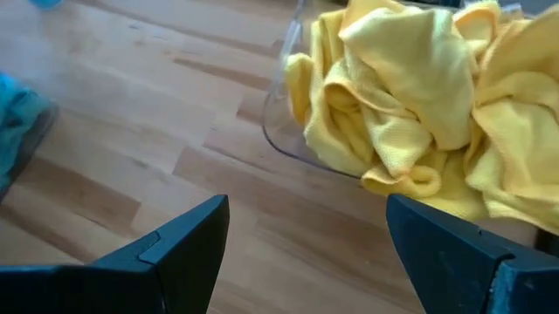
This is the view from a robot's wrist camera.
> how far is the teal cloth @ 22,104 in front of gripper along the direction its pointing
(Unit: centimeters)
24
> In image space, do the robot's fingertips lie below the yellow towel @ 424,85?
Yep
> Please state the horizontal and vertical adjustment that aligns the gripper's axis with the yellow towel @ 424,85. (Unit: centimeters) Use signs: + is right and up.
9, 3
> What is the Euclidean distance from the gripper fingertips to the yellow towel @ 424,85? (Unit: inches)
6
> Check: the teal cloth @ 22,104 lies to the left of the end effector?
Yep
